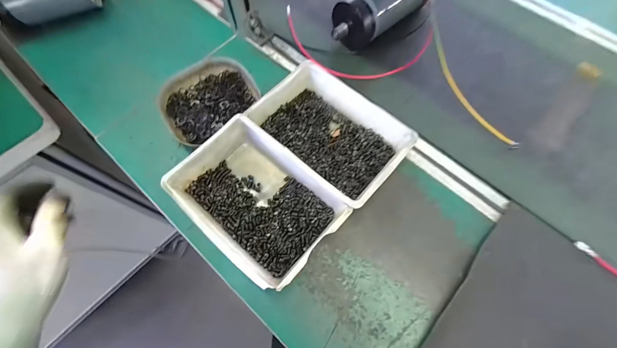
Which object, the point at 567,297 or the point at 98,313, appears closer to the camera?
the point at 567,297

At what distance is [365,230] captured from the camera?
1.181 ft

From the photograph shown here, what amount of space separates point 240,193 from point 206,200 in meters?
0.046

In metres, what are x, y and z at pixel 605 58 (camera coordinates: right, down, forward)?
(0.542, -0.211, 0.484)

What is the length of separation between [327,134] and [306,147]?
0.144 ft

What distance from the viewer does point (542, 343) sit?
30.7cm

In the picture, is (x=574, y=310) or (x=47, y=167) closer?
(x=574, y=310)

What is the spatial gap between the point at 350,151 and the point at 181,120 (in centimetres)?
26.0

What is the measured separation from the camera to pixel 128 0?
0.522 metres

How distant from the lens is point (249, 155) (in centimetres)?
40.2

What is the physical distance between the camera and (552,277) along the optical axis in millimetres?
332

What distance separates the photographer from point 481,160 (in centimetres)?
40.1

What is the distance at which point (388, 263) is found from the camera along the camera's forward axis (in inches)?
13.72

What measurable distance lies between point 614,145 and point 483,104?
0.674 ft

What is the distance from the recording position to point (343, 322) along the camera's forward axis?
32.3 cm

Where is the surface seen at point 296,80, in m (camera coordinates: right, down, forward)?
(-0.018, -0.144, 0.411)

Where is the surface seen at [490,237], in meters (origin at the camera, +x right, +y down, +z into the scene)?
(0.243, 0.085, 0.353)

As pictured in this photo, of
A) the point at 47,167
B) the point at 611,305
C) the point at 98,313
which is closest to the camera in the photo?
the point at 611,305

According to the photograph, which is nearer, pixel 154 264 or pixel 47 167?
pixel 47 167

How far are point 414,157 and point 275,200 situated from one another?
8.68 inches

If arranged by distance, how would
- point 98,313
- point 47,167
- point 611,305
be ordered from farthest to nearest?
point 98,313, point 47,167, point 611,305

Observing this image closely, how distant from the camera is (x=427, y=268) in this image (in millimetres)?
346

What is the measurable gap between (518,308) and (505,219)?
0.362 feet
